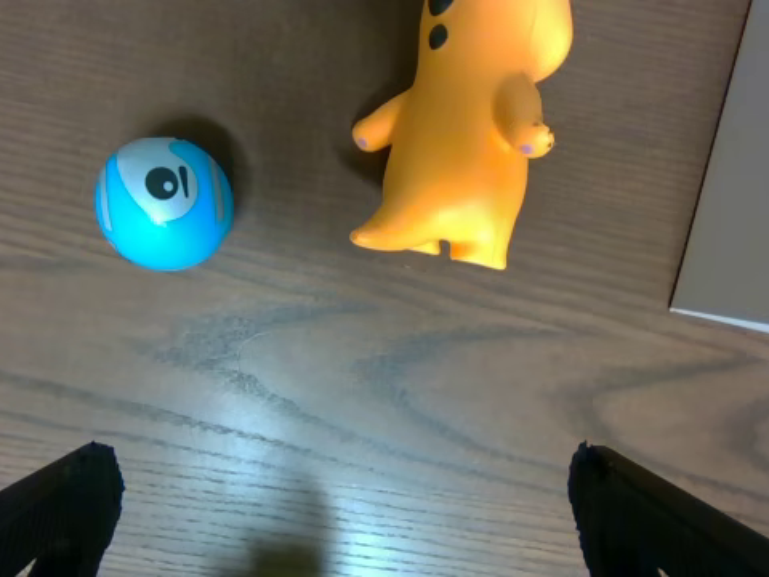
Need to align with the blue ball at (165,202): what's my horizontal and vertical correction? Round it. left 3 in, up 0 in
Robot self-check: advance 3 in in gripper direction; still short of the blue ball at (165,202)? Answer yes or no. yes
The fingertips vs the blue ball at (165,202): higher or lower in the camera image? lower
